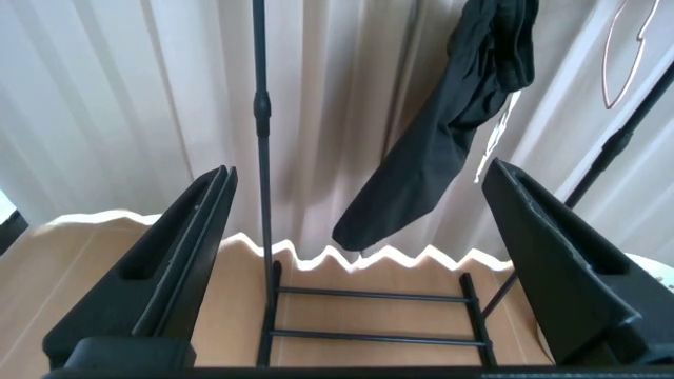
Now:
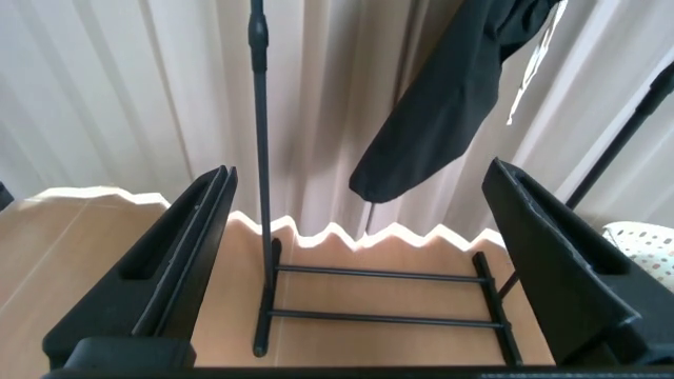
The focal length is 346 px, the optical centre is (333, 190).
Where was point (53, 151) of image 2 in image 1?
[68, 182]
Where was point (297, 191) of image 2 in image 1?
[296, 217]
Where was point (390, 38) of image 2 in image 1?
[380, 91]
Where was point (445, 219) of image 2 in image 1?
[435, 239]
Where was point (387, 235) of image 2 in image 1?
[380, 257]
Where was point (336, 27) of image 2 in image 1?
[331, 81]
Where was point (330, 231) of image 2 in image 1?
[327, 253]
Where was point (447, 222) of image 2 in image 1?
[436, 243]
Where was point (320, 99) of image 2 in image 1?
[317, 141]
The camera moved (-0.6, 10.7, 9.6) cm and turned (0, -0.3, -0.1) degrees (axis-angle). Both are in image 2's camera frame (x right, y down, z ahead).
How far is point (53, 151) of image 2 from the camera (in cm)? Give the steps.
Same point in image 1: (68, 182)
Lens distortion: small
With the camera's turn undone = (68, 182) rotated by (0, 0.3, 0.1) degrees = (71, 182)
Disparity in y = 182 - 151 = 31 px
Pixels from centre = 182 - 190 = -8 px
Depth = (focal length * move down - pixels from centre * move ahead) / disparity = (346 * 10.7 - (-8) * 9.6) / 31 = (3702.2 - (-76.8)) / 31 = 3779 / 31 = 121.9 cm
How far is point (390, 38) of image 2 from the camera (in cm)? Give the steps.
Same point in image 1: (380, 91)
Lens distortion: small
With the camera's turn undone = (380, 91) rotated by (0, 0.3, 0.1) degrees = (382, 91)
Disparity in y = 91 - 38 = 53 px
Pixels from centre = 91 - 190 = -99 px
Depth = (focal length * move down - pixels from centre * move ahead) / disparity = (346 * 10.7 - (-99) * 9.6) / 53 = (3702.2 - (-950.4)) / 53 = 4652.6 / 53 = 87.8 cm
